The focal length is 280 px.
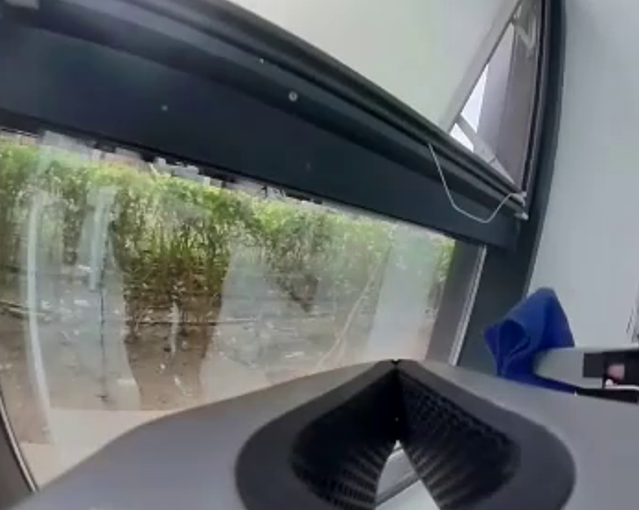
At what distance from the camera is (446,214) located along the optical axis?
0.383 m

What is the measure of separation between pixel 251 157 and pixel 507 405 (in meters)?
0.250

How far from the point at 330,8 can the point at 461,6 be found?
0.399 meters

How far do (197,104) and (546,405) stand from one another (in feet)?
0.907

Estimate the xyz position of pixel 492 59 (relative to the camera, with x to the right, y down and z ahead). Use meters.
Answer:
(0.479, -0.585, 0.597)

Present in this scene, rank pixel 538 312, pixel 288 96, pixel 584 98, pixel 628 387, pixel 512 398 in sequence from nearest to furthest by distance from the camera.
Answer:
pixel 512 398 → pixel 628 387 → pixel 538 312 → pixel 288 96 → pixel 584 98

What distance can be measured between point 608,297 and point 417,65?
69.1 centimetres

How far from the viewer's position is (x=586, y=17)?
14.73 inches

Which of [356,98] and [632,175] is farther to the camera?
[632,175]

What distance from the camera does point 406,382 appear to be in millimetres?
98

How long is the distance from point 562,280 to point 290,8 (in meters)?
0.790

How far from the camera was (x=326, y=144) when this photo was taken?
27.1cm

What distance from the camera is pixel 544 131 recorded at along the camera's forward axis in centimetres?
47.7

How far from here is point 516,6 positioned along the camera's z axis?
503mm

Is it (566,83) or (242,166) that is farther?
(566,83)

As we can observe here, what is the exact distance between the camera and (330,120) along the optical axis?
25.6cm

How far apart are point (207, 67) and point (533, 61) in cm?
76.1

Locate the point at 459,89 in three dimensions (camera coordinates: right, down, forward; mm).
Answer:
(370, -470, 631)

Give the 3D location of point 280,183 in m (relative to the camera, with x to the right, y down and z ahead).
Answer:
(-0.038, -0.067, 0.266)

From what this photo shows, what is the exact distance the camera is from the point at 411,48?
521 millimetres

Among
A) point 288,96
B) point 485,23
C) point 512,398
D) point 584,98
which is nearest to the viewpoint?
point 512,398

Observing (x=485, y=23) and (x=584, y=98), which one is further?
(x=485, y=23)

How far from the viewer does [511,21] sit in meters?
0.528
